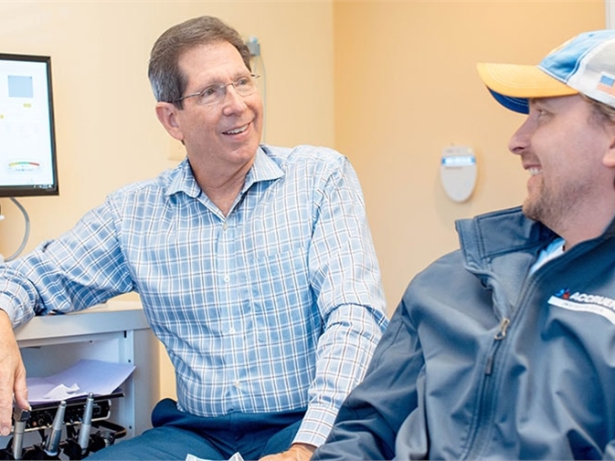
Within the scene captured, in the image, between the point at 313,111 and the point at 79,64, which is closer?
the point at 79,64

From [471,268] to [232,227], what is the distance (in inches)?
23.8

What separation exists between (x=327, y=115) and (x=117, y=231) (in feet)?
4.41

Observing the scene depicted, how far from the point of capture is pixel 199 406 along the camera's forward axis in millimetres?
1689

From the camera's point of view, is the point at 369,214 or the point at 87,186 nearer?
the point at 87,186

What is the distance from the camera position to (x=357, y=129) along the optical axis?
2915 millimetres

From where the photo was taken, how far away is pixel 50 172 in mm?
2108

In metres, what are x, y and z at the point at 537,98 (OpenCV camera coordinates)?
(0.31, -0.18, 1.23)

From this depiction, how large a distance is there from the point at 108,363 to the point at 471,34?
1.38 m

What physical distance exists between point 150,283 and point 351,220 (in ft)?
1.34

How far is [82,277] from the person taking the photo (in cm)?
176

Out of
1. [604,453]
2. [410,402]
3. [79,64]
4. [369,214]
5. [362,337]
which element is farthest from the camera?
[369,214]

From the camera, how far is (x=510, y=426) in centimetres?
110

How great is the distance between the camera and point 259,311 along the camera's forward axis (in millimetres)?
1662

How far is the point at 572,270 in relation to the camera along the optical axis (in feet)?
3.74

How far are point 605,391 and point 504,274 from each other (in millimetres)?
226

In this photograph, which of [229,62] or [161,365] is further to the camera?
[161,365]

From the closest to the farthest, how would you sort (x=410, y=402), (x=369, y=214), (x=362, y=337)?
1. (x=410, y=402)
2. (x=362, y=337)
3. (x=369, y=214)

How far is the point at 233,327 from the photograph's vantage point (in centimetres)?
167

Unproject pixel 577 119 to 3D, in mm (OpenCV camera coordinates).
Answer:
(359, -148, 1197)

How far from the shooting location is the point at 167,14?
2.56 metres

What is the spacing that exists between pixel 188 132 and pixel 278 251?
12.5 inches

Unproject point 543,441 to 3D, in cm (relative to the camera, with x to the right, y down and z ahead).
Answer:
(27, 25, 105)
